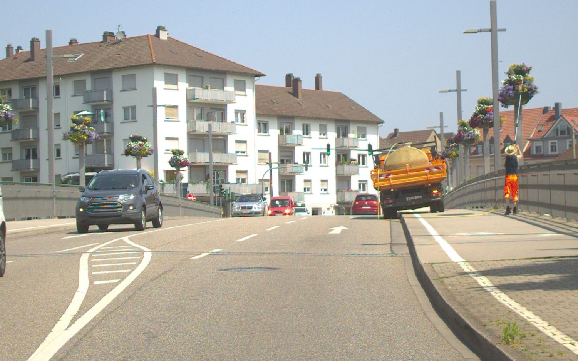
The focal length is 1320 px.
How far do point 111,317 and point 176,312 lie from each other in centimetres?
72

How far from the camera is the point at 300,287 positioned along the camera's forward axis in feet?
48.6

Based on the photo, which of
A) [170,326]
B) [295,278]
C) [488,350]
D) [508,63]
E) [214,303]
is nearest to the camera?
[488,350]

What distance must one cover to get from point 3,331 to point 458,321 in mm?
4037

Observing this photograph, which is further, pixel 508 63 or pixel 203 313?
pixel 508 63

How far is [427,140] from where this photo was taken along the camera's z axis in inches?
1817

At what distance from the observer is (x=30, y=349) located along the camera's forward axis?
32.5 feet

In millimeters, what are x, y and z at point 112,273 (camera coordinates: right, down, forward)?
(-2259, 1180, 16842)

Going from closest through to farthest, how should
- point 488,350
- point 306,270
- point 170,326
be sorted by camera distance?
point 488,350 < point 170,326 < point 306,270

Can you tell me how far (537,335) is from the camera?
9.88 meters

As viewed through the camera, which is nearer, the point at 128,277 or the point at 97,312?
the point at 97,312

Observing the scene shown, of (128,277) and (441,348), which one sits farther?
(128,277)

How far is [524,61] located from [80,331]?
2737 centimetres

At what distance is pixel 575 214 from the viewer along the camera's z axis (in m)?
27.8

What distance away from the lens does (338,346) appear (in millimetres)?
10257

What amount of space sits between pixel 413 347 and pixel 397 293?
13.0ft

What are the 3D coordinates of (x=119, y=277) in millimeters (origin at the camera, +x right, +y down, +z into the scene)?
(-2074, 1183, 16126)

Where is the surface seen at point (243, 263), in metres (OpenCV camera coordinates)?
(-0.64, 1.17, 18.60)

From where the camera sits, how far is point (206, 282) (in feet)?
50.8

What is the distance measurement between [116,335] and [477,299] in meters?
3.63

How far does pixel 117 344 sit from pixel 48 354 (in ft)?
2.26

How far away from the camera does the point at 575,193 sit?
27.6 m

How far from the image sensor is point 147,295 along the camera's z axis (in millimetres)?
14005
